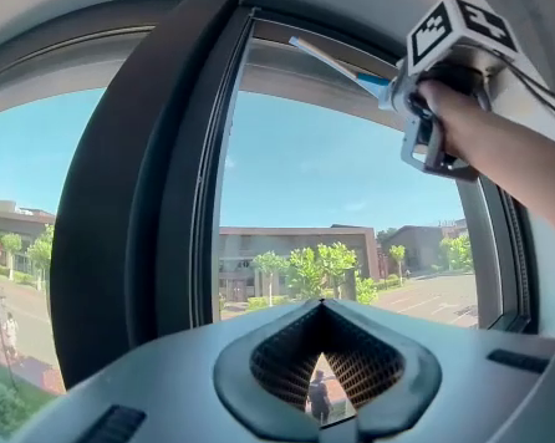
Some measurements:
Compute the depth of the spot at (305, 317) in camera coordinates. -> approximately 8.9cm
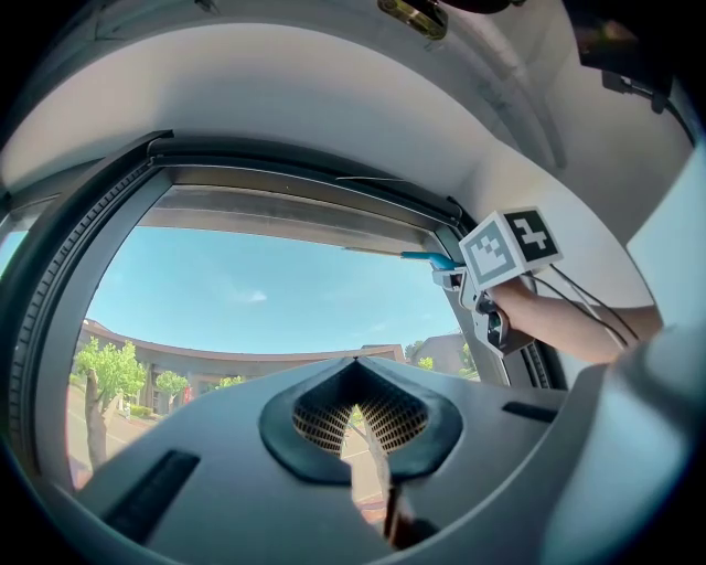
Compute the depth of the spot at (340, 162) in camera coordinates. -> approximately 30.5cm
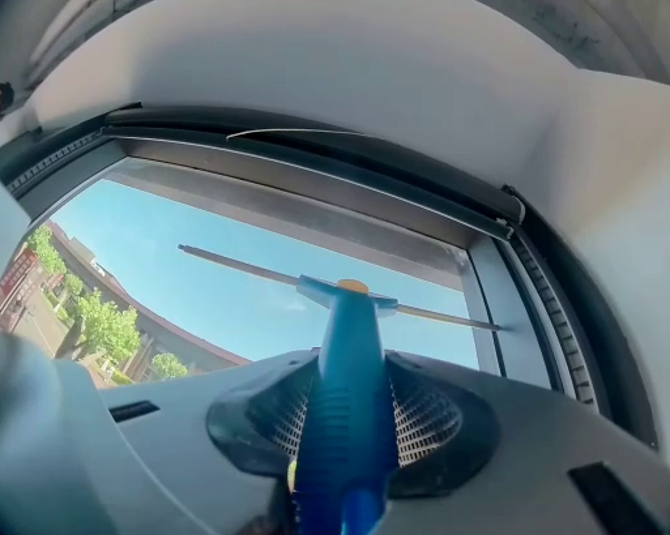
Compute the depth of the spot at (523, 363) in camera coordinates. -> approximately 13.2cm
